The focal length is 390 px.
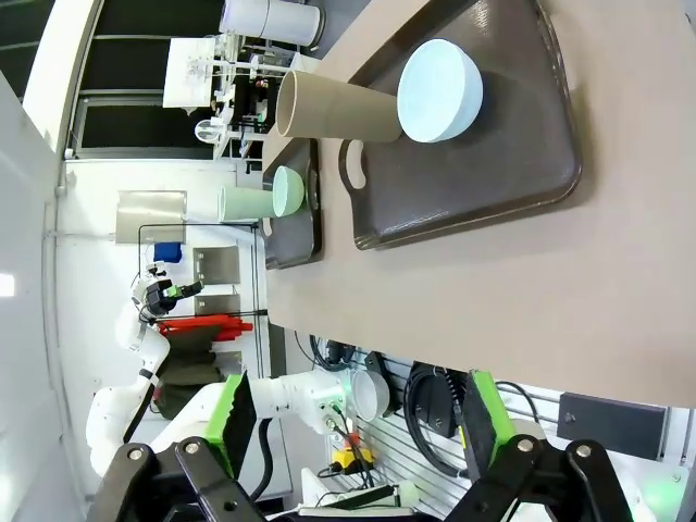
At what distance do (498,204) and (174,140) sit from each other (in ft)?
15.02

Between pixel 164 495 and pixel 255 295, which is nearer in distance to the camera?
pixel 164 495

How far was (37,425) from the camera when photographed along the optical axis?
269.0 cm

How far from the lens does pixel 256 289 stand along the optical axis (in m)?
4.59

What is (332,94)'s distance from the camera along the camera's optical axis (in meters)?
0.44

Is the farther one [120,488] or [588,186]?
[588,186]

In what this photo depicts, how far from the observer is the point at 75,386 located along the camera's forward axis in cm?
358.5

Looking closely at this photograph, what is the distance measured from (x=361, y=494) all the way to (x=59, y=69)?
4784mm

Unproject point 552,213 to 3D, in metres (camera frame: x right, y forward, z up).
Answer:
(0.182, 0.318, 0.050)

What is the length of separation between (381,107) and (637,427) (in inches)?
19.85

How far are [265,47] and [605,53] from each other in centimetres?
385.4

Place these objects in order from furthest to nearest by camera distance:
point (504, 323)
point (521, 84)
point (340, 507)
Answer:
point (340, 507) → point (504, 323) → point (521, 84)

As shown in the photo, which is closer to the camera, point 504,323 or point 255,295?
point 504,323

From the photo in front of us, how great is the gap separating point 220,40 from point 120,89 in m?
1.60

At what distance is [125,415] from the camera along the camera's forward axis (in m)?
0.90

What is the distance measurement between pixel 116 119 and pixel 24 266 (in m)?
2.04

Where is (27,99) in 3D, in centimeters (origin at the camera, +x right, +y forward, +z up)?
(-347.1, 294.8, 183.5)

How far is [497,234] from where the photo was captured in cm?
38.3

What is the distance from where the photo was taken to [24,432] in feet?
7.86

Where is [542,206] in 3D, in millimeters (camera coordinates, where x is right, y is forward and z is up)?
(164, 306, 54)

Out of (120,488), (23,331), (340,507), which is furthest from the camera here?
(23,331)

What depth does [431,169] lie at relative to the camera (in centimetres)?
46.8

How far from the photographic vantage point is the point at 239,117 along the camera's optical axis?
3135 mm
